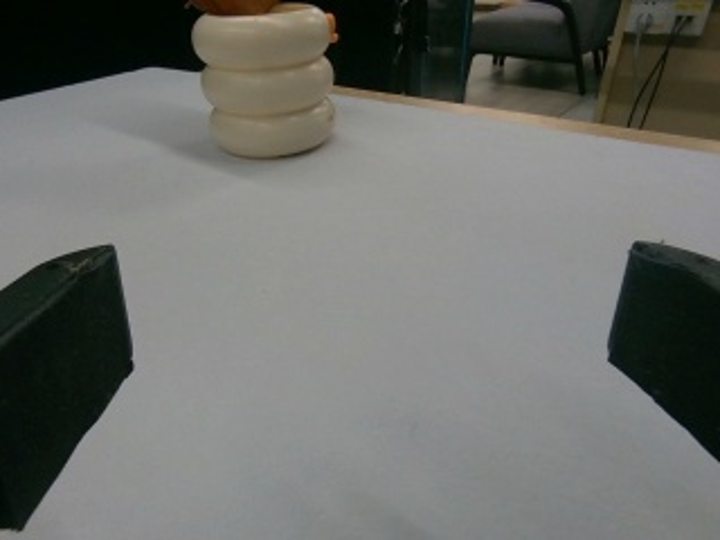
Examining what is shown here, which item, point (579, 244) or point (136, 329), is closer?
point (136, 329)

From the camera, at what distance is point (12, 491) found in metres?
0.06

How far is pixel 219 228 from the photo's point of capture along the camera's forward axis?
28.7 centimetres

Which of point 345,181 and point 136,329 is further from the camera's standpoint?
point 345,181

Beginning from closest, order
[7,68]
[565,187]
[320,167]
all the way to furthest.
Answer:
[565,187], [320,167], [7,68]

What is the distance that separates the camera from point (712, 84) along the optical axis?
4.128 feet

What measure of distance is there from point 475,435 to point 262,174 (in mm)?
252

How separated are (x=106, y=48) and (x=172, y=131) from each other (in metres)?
0.59

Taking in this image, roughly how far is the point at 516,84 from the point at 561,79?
33.2cm

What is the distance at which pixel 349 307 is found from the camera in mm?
222

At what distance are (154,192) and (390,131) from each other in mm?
205

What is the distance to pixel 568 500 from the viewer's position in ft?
0.47

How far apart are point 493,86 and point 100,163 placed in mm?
3444

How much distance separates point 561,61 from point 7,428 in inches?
142.97

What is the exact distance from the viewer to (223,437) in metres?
0.16

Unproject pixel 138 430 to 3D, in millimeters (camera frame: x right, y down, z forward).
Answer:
(-77, 56, 166)

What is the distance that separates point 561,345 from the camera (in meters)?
0.20

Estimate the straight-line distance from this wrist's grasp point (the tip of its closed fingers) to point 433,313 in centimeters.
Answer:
10.9

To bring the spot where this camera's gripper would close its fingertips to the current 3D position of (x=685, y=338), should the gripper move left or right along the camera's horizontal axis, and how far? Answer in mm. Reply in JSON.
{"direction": "right", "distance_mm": 48}

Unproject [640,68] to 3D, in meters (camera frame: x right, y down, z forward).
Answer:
(0.746, -0.538, 1.338)

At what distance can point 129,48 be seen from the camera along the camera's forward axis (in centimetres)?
90.2

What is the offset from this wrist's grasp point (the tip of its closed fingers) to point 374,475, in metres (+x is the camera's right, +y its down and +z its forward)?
(0.002, 0.057, 0.038)

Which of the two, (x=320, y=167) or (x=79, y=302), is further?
(x=320, y=167)

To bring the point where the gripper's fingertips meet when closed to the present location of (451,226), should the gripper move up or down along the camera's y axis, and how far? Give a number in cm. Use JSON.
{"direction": "up", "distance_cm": 3.2}

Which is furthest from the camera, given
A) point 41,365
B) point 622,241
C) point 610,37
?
point 610,37

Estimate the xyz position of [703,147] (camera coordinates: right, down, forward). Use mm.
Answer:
(280, -100, 412)

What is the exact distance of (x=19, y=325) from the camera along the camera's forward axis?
0.199 feet
